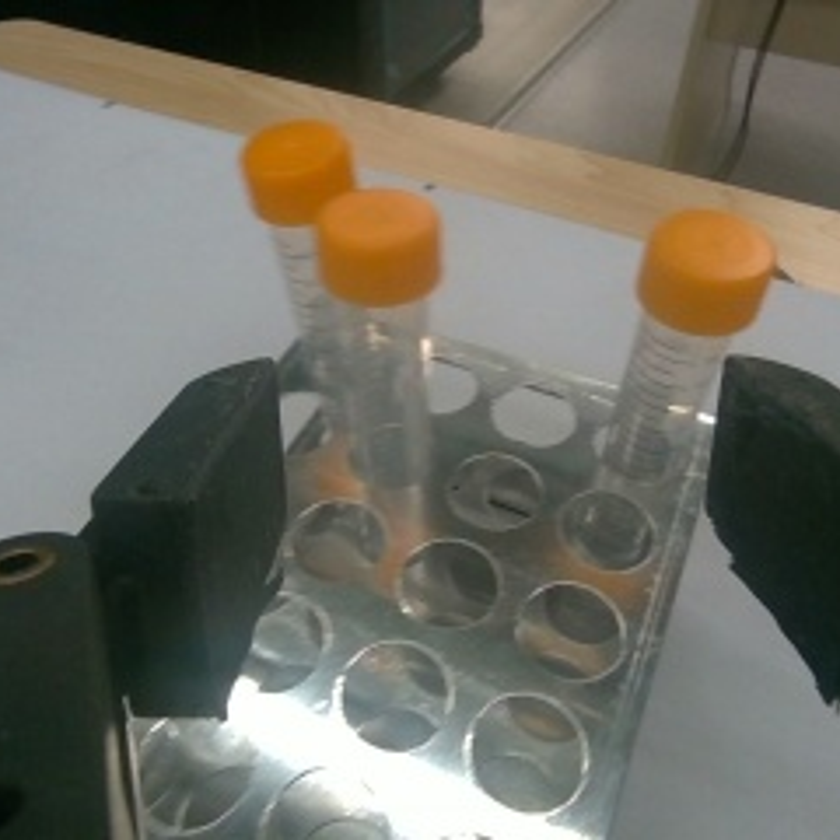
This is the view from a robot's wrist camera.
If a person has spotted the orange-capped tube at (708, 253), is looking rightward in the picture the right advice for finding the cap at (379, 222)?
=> No.
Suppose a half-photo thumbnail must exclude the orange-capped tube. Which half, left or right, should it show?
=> Left.
